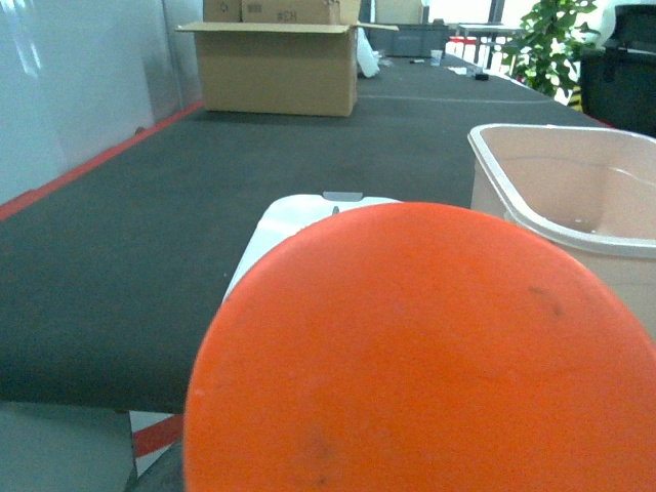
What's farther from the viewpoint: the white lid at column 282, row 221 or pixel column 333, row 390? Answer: Looks like the white lid at column 282, row 221.
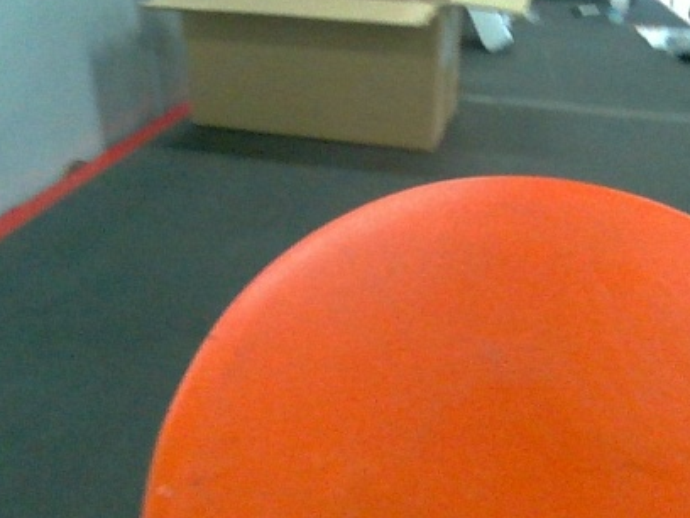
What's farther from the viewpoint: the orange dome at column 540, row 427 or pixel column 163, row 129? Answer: Looks like pixel column 163, row 129.
